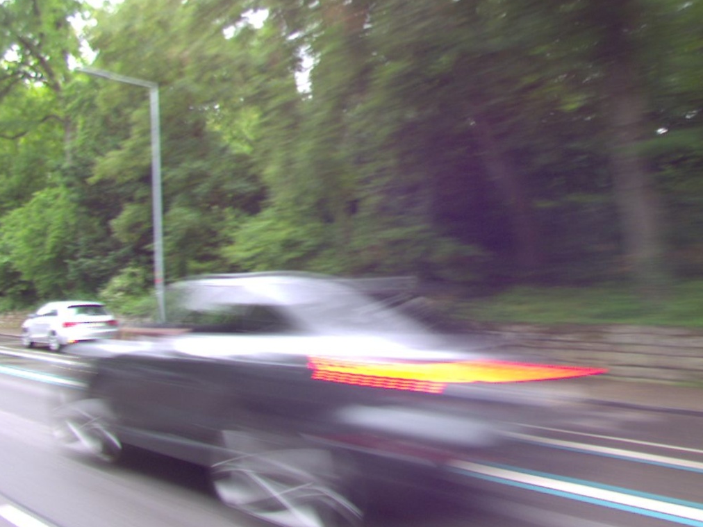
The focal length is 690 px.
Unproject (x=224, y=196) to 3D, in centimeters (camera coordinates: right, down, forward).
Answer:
(-480, -251, 2756)

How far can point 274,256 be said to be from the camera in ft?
67.0

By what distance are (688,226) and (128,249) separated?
2067cm

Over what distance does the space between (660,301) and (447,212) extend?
7.84 meters

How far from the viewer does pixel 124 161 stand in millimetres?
24862

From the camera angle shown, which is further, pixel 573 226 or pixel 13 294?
pixel 13 294

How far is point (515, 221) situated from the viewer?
17.8 metres

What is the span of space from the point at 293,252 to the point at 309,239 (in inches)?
21.7

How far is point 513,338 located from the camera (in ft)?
10.9

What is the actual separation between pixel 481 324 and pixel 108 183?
2692 centimetres

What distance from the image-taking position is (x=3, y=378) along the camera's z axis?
13.9m

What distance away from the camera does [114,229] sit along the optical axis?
1181 inches

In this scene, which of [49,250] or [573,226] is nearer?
[573,226]

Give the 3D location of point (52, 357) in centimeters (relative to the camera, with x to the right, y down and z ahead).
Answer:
(-775, 240, 1927)

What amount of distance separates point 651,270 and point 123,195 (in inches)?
859

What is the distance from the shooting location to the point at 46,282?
1218 inches

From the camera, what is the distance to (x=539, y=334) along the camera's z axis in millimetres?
3363

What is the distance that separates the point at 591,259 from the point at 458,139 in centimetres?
444

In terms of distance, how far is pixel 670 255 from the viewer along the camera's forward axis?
11.8m

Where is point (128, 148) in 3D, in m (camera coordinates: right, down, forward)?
(-7.37, -3.74, 24.47)

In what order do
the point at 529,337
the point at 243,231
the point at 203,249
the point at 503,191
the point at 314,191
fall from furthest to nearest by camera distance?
the point at 203,249 → the point at 243,231 → the point at 503,191 → the point at 314,191 → the point at 529,337

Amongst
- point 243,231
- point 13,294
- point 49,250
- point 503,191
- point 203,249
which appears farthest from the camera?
point 13,294
